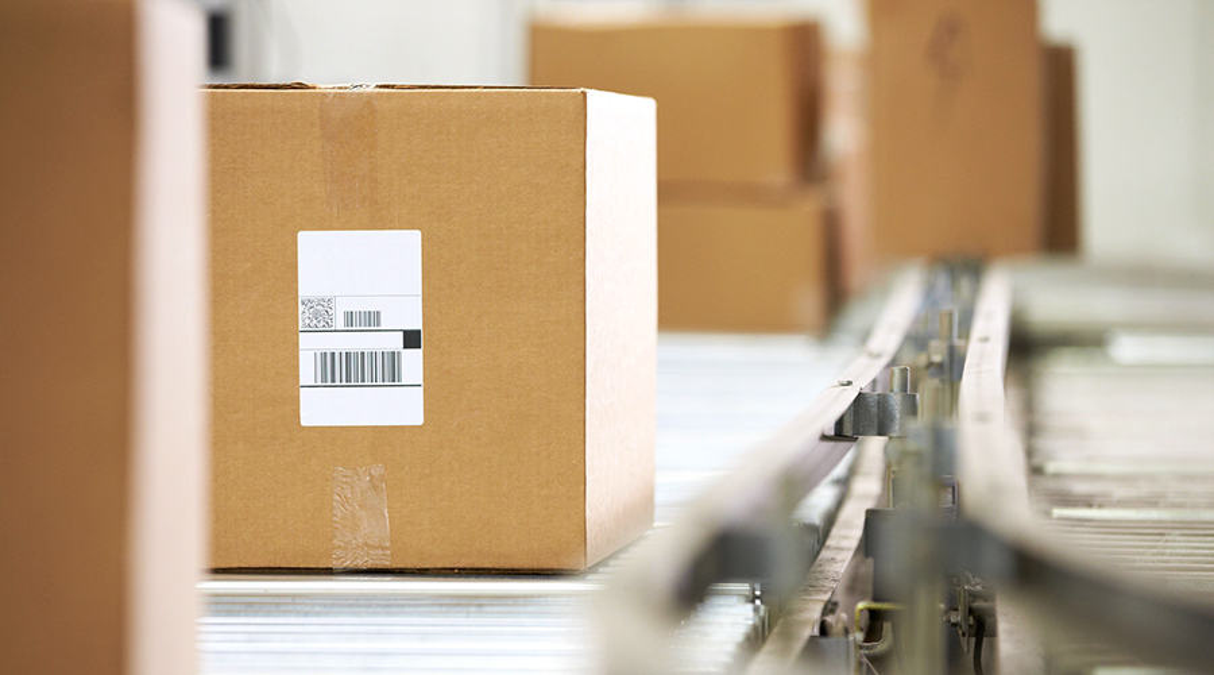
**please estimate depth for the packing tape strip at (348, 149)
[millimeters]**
1555mm

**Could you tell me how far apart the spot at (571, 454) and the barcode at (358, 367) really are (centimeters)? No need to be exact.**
18cm

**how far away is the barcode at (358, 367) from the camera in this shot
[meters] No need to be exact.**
1.57m

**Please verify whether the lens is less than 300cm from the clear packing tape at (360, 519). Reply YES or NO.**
YES

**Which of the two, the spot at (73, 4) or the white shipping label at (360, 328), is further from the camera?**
the white shipping label at (360, 328)

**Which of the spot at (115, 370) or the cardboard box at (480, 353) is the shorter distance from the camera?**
the spot at (115, 370)

